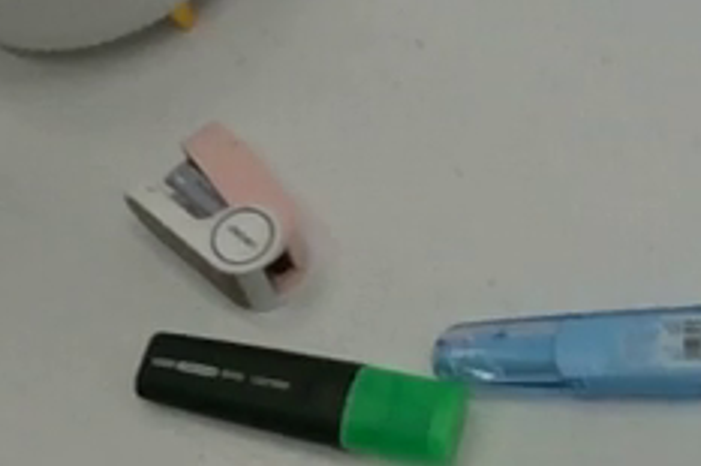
Which thirds line could the pink white stapler reach without crossing the centre of the frame: left or right?
left

Which side of the frame should the arm head for if it wants to avoid the pink white stapler: right or left?
right

